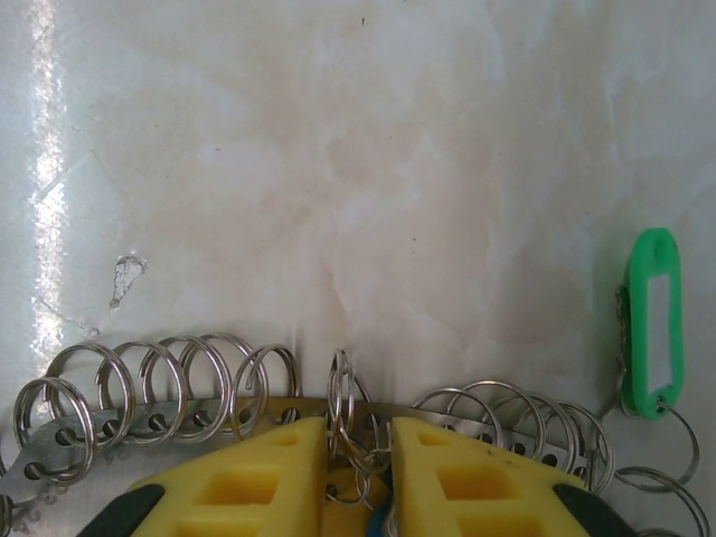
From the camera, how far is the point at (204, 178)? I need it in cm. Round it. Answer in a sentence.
The distance between the lens and the point at (204, 178) is 10 cm.
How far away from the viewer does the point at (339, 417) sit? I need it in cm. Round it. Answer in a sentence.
The estimated depth of the point at (339, 417) from the camera is 10 cm.
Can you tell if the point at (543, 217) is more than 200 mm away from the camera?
nope
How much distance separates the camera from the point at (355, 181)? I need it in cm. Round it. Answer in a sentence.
From the lens, the point at (355, 181) is about 10 cm away.
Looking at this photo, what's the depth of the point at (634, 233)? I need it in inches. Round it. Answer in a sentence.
The point at (634, 233) appears at a camera distance of 4 in.
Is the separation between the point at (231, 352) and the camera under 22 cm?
yep
